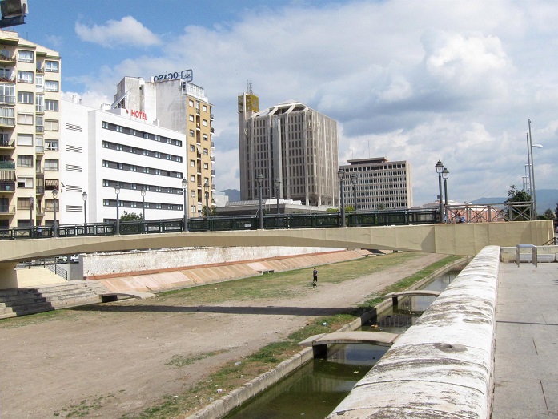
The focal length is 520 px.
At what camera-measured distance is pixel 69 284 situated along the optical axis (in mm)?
39894

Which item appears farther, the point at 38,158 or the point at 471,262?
the point at 38,158

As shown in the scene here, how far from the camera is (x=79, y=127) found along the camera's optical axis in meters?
61.9

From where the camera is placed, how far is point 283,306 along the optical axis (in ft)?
107

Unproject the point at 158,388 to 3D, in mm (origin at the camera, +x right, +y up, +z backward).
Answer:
(-3653, -5396, -15692)

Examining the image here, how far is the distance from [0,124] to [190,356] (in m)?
43.3

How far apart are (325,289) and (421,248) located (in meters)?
19.6

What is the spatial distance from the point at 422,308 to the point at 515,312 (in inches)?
894

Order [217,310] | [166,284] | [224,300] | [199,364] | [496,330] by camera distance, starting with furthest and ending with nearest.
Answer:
[166,284] > [224,300] > [217,310] > [199,364] > [496,330]

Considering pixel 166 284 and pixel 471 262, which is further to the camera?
pixel 166 284

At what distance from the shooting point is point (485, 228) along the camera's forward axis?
71.6 ft

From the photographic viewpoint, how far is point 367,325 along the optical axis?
88.6ft

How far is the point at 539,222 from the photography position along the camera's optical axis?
20821 millimetres

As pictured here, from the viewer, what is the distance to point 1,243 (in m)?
31.6

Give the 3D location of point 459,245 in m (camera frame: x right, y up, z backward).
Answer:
(7.74, -1.55, -22.32)

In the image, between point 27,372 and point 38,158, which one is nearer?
point 27,372

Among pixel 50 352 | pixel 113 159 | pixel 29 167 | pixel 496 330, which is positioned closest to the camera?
pixel 496 330

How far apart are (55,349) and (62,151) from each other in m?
42.3

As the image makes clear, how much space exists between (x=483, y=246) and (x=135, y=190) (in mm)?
55107

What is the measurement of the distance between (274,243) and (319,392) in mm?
10925

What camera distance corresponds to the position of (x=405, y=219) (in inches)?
921

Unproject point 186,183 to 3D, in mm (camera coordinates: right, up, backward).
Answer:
(-5488, 1513, -30683)

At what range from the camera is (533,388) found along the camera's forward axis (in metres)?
5.50
